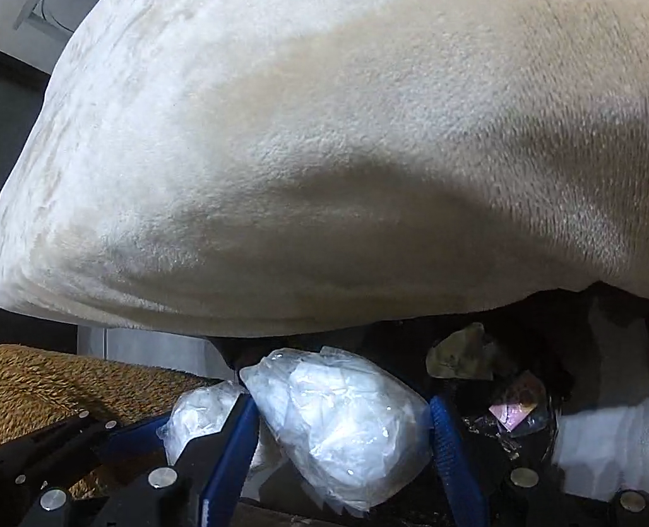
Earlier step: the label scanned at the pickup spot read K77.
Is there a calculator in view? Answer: No, there is no calculator in view.
What's the distance to the surface at (412, 247) from the camera position? Answer: About 5.2 inches.
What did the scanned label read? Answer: K77
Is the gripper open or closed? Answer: It is open.
Depth of the surface at (634, 102) from the viewer? Answer: 2.6 inches or so.
What's farther from the viewpoint: the surface at (552, 164) or the spot at (523, 439)? Answer: The spot at (523, 439) is the farther one.
So how much further back is the surface at (117, 216) than the surface at (574, 96), then? Answer: The gap is 3.1 inches.
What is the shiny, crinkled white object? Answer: It looks like a bundled-up clear or white plastic bag.
